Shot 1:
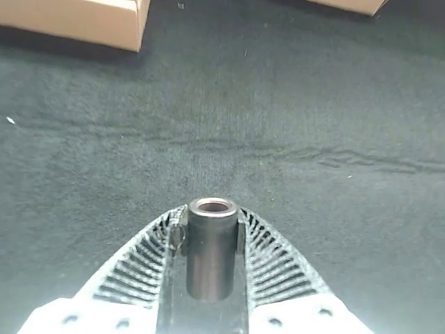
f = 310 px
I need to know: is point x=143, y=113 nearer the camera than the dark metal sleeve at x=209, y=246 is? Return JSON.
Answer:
{"answer": false}
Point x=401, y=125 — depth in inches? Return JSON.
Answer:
{"answer_in": 11.8}
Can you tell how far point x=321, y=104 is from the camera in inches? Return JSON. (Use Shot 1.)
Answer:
{"answer_in": 11.4}
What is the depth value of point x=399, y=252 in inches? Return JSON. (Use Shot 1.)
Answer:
{"answer_in": 9.5}
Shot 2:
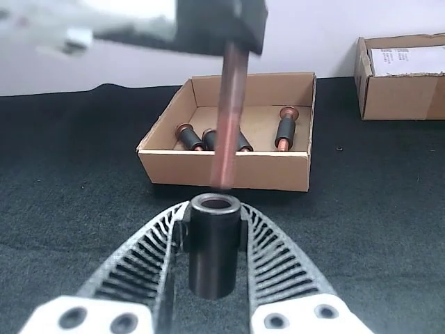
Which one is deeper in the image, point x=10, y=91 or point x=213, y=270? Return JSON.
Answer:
{"answer": "point x=10, y=91"}
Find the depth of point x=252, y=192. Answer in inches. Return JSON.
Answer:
{"answer_in": 11.8}
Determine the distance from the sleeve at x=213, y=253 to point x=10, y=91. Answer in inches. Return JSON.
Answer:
{"answer_in": 24.5}
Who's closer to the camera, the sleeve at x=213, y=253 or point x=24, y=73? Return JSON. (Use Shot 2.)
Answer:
{"answer": "sleeve at x=213, y=253"}
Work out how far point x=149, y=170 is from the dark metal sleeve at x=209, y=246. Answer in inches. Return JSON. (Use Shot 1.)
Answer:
{"answer_in": 4.9}
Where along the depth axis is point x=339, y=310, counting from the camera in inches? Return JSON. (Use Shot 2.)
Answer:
{"answer_in": 3.0}
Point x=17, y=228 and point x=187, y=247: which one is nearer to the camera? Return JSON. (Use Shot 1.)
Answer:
{"answer": "point x=187, y=247"}
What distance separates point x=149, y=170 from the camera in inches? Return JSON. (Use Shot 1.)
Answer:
{"answer_in": 8.9}
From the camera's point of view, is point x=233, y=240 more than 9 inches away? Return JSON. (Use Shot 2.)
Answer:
{"answer": false}
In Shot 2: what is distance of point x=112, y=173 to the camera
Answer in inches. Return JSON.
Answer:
{"answer_in": 14.9}
